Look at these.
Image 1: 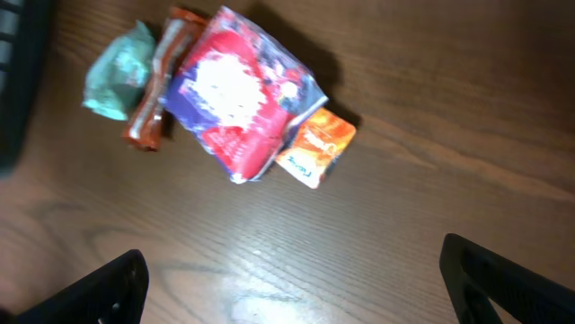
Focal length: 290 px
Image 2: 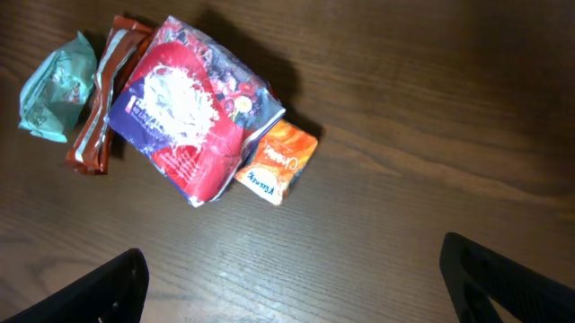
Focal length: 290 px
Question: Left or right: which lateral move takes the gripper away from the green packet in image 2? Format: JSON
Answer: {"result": "right"}

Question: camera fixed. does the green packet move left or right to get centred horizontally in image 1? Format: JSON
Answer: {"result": "right"}

